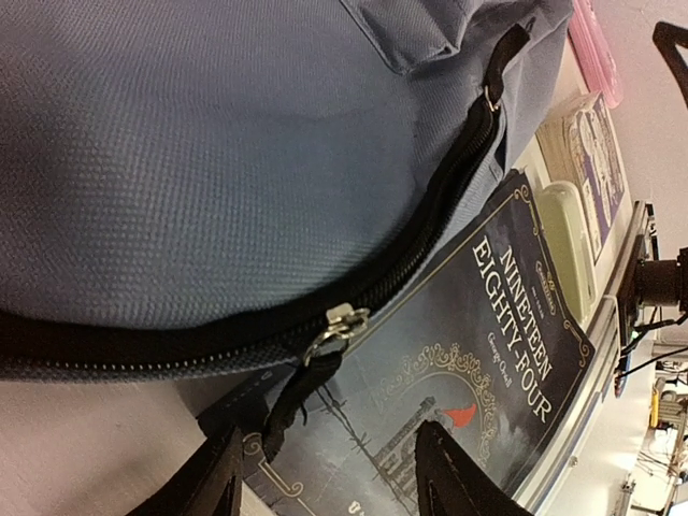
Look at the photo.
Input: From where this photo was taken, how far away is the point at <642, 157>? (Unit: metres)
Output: 0.437 metres.
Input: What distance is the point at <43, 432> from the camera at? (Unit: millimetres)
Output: 77 millimetres.
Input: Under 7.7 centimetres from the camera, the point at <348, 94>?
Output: No.
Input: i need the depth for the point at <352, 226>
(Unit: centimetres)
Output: 8.4 centimetres.
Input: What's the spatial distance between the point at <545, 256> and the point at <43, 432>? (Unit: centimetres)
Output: 25.9 centimetres.
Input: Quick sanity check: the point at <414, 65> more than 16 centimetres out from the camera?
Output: No.
